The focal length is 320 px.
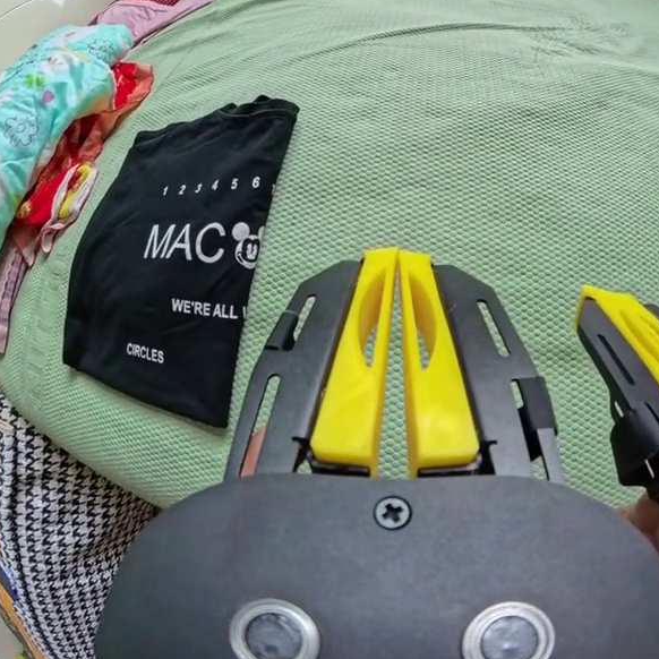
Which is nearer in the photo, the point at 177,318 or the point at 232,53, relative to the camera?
the point at 177,318

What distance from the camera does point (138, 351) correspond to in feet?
1.196

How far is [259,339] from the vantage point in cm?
33.7

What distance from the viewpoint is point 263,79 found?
1.356 feet

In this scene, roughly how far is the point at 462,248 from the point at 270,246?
0.206 meters

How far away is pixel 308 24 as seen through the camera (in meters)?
0.434

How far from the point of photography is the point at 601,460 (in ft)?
0.726

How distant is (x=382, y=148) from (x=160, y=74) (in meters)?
0.601

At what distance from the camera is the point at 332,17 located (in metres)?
0.424

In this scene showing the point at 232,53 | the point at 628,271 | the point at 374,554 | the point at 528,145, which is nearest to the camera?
the point at 374,554

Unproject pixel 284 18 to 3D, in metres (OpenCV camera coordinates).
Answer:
(-0.135, -0.621, 0.463)

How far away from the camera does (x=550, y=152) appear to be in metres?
0.279

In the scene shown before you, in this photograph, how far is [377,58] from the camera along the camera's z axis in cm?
36.5

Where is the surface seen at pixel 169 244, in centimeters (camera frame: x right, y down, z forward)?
(-19.4, -9.2, 35.4)

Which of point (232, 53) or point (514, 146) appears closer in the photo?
point (514, 146)

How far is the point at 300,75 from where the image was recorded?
394mm

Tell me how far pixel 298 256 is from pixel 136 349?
23.2 centimetres

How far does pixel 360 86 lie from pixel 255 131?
0.539 ft

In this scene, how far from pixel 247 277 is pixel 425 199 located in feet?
0.681

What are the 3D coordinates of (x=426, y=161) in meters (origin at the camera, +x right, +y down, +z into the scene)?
(0.105, -0.189, 0.316)

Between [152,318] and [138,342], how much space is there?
38 mm

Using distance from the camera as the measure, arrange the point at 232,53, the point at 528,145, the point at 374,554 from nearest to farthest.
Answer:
the point at 374,554, the point at 528,145, the point at 232,53

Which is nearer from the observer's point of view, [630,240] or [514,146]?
[630,240]
